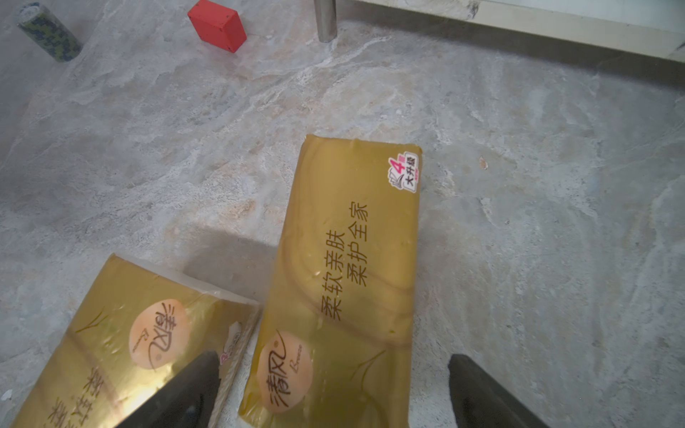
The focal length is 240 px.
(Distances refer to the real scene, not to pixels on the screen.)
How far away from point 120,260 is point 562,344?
299 millimetres

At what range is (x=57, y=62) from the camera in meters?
0.337

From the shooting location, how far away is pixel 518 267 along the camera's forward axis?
7.39 inches

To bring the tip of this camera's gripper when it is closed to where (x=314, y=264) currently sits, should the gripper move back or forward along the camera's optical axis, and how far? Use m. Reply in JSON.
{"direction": "forward", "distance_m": 0.030}

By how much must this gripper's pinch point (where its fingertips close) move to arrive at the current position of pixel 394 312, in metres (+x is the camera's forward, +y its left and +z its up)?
(0.022, -0.030, 0.011)

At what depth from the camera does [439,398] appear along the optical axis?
166mm

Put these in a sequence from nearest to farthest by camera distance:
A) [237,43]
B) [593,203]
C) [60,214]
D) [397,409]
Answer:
[397,409] < [593,203] < [60,214] < [237,43]

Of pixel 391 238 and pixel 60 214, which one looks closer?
pixel 391 238

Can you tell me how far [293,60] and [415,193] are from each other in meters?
0.243

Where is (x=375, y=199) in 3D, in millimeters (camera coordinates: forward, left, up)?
(137, -25, 14)

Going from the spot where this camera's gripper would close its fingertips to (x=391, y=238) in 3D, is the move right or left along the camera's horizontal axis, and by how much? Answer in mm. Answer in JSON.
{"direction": "right", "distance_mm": 32}

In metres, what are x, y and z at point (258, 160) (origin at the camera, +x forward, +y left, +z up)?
(0.246, 0.075, 0.062)

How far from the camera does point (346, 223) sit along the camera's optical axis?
0.133 meters

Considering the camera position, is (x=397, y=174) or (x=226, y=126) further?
(x=226, y=126)

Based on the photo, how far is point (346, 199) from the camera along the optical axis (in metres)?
0.137

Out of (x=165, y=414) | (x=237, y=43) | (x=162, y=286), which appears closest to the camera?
(x=165, y=414)

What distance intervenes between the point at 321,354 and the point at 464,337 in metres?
0.123

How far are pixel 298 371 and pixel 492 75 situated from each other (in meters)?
0.310

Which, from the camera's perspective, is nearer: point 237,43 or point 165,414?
point 165,414

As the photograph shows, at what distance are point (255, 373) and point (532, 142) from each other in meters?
0.281

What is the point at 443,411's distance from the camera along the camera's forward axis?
16.3 cm

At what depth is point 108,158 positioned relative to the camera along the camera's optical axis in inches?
10.63

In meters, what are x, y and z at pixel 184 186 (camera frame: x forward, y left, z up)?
(0.246, 0.151, 0.039)

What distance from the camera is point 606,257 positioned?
184 millimetres

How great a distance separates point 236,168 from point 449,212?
0.208 metres

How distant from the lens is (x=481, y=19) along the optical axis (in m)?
0.199

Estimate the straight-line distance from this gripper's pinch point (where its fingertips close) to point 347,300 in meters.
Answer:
0.030
